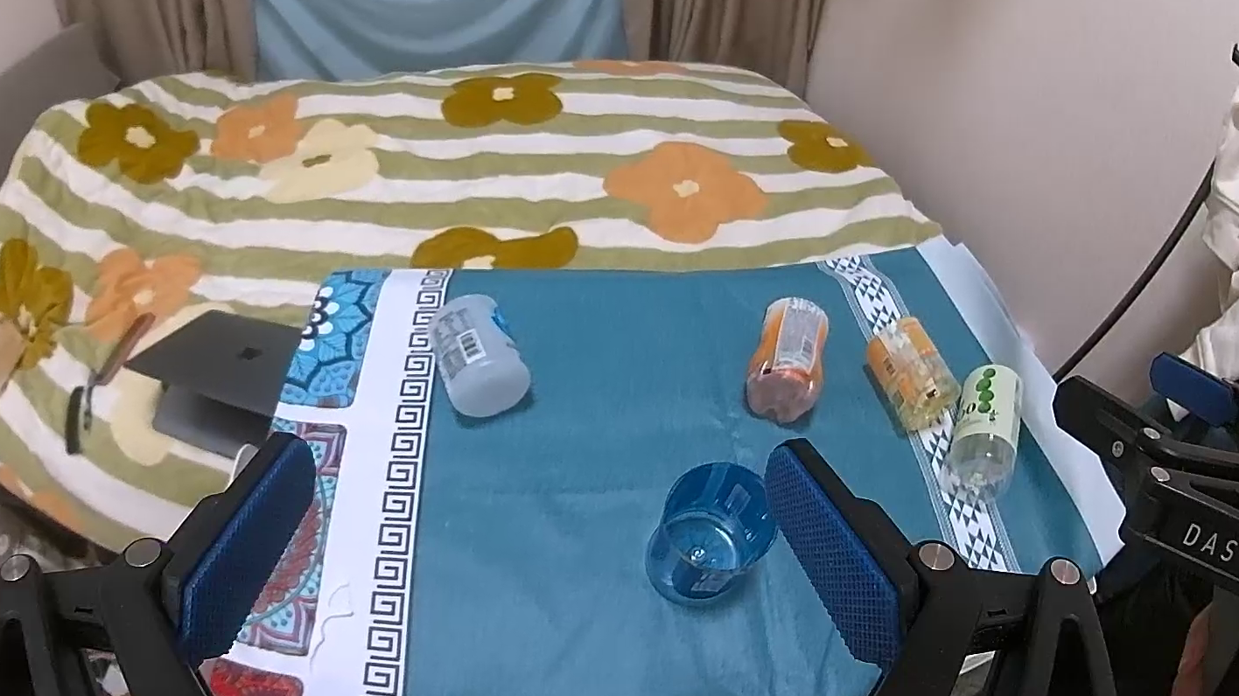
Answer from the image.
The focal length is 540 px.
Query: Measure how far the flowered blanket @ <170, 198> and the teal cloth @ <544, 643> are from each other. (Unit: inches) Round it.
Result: 42 inches.
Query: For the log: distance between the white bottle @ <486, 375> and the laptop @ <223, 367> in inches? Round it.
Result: 16 inches.
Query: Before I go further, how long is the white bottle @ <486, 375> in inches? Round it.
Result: 4 inches.
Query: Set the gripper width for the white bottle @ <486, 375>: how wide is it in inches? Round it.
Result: 2 inches.
